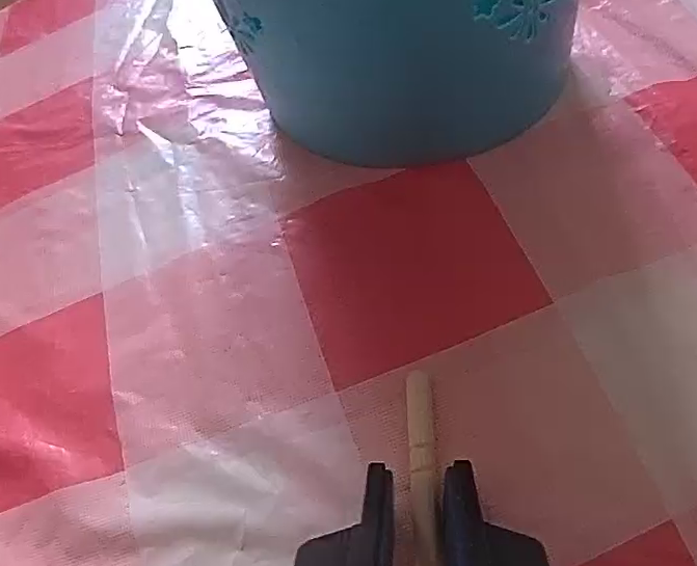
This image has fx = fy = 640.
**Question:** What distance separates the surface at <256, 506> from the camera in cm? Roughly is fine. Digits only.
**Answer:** 13

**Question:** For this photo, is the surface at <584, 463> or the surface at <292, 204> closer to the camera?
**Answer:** surface at <584, 463>

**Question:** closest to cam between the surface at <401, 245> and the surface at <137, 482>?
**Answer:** surface at <137, 482>

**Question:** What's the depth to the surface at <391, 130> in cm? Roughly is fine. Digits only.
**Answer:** 17

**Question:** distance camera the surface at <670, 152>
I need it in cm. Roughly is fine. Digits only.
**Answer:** 16

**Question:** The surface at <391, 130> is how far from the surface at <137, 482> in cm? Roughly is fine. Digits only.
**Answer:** 11

